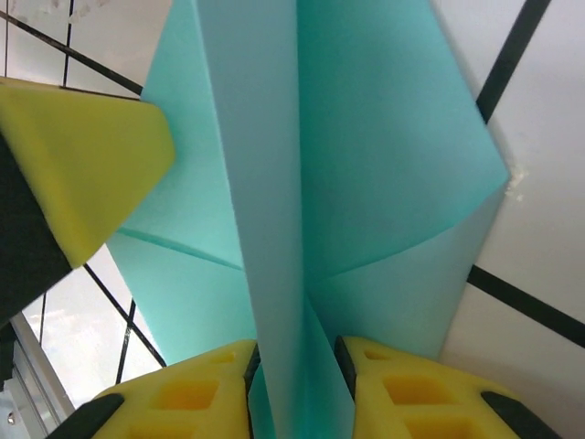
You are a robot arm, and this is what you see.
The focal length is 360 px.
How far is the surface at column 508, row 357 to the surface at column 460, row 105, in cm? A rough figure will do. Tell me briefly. Close to 5cm.
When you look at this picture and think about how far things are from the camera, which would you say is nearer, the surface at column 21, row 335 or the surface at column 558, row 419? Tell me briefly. The surface at column 558, row 419 is nearer.
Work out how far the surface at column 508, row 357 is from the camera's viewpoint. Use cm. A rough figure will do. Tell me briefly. The surface at column 508, row 357 sits about 7cm away.
